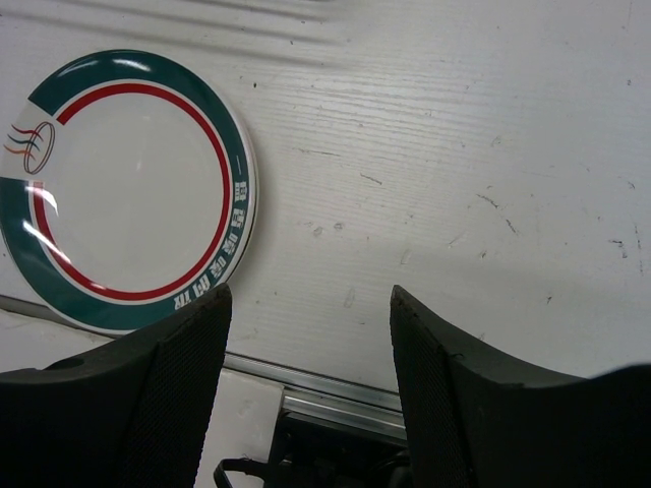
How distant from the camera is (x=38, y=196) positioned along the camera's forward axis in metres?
0.30

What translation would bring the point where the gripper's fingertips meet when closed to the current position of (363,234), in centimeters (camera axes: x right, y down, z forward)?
(3.3, -2.7, 12.8)

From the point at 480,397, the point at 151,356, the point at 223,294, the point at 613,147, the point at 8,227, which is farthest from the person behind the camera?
the point at 8,227

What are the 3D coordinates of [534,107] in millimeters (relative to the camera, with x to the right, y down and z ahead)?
(136, -93, 257)

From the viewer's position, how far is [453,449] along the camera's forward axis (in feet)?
0.24

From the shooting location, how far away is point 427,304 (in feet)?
0.89

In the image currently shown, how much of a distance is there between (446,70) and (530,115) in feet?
0.21

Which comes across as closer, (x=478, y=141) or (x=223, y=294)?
(x=223, y=294)

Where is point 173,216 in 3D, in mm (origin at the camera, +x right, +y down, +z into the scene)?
(-112, -25, 293)

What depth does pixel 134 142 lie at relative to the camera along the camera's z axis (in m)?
0.30

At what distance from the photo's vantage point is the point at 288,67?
0.28m

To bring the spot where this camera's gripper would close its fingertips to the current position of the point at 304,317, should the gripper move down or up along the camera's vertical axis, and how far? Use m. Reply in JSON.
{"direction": "down", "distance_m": 0.032}

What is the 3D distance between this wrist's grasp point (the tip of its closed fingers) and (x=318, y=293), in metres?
0.14

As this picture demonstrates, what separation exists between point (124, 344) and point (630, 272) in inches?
11.38

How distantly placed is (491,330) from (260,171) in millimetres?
194

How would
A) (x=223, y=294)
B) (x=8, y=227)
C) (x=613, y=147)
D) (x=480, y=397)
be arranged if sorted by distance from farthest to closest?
(x=8, y=227) → (x=613, y=147) → (x=223, y=294) → (x=480, y=397)

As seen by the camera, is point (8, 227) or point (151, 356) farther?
point (8, 227)

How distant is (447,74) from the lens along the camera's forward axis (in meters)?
0.27

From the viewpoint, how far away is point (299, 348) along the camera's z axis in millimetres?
287

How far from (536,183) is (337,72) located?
15.4cm

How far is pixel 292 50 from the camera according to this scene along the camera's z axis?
0.924 ft

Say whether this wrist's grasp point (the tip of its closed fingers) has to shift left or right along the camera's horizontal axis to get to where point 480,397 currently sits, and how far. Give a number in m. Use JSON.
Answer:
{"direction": "right", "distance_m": 0.030}

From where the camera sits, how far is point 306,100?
28.1cm

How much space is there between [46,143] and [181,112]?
0.11 metres

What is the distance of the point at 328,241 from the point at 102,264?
0.17 meters

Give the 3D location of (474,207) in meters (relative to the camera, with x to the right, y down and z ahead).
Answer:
(0.099, -0.028, 0.265)

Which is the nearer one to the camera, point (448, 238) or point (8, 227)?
point (448, 238)
